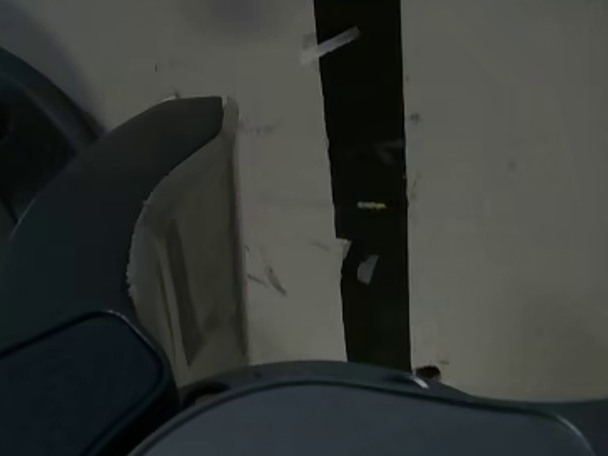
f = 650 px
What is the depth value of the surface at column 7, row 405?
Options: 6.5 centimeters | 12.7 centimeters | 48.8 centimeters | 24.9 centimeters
6.5 centimeters
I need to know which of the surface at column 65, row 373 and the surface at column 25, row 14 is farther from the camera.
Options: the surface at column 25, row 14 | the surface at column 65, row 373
the surface at column 25, row 14
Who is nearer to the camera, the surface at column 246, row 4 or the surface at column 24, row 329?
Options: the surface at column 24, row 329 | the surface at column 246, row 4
the surface at column 24, row 329
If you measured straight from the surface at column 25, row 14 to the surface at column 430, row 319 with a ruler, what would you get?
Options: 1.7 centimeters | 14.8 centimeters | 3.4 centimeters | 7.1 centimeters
14.8 centimeters
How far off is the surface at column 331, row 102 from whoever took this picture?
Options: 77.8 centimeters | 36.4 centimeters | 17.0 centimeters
17.0 centimeters
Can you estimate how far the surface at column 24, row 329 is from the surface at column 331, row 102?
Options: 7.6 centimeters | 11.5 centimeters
11.5 centimeters
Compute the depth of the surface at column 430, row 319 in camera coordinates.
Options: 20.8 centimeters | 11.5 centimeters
20.8 centimeters
